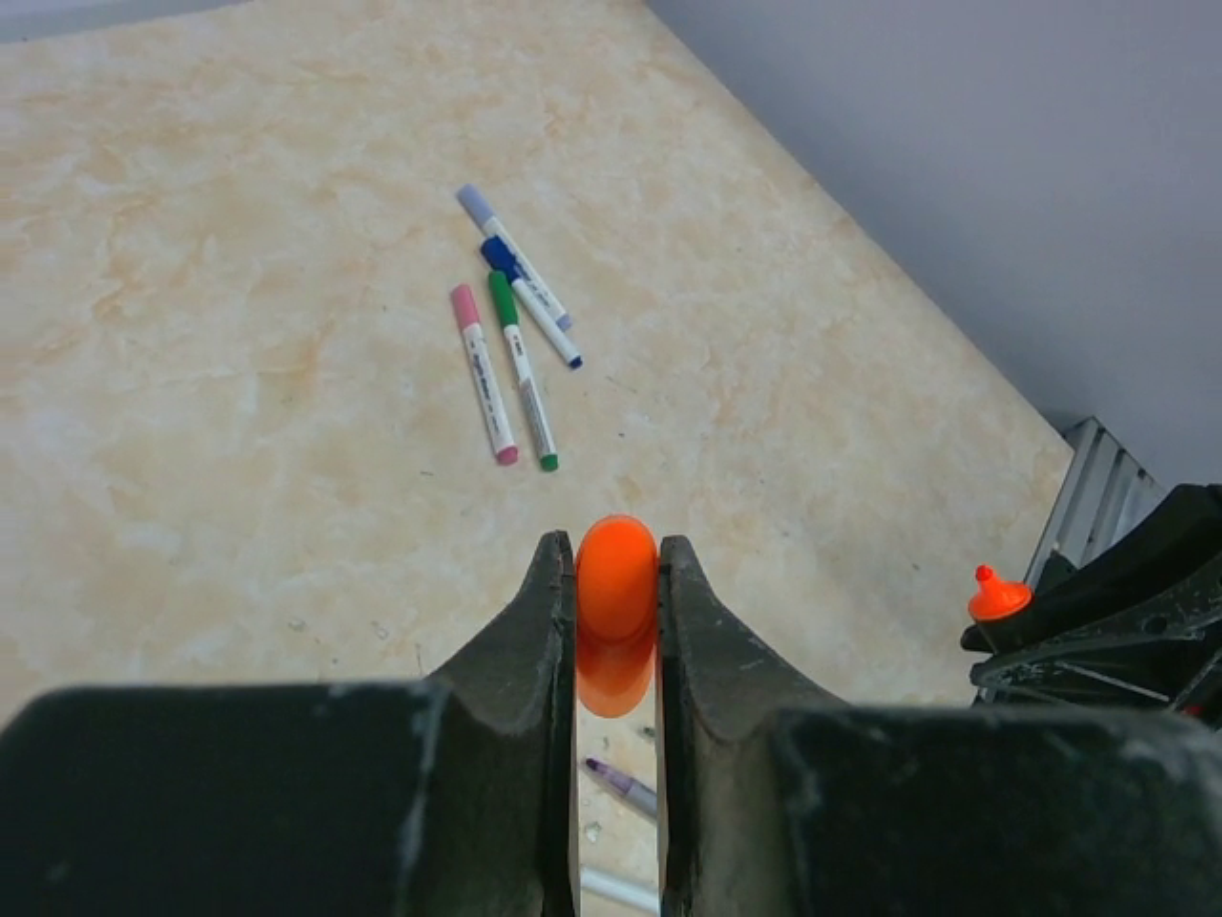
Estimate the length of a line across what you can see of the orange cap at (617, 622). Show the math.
Physical size ~ 3.8 cm
Opposite edges: (617, 514), (617, 717)
Size in pixels = 717 - 514 = 203 px
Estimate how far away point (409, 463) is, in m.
0.414
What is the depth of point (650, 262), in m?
0.574
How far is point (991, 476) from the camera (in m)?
0.647
